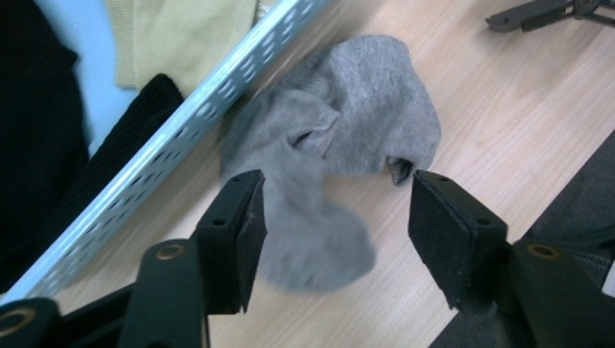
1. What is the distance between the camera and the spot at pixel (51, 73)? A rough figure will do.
18 cm
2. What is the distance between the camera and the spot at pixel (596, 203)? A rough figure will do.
32 cm
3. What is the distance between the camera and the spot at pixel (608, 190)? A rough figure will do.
31 cm
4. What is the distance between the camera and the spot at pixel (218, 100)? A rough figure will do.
16 cm
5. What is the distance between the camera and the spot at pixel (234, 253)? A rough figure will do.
7 cm
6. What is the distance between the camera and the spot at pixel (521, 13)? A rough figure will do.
19 cm
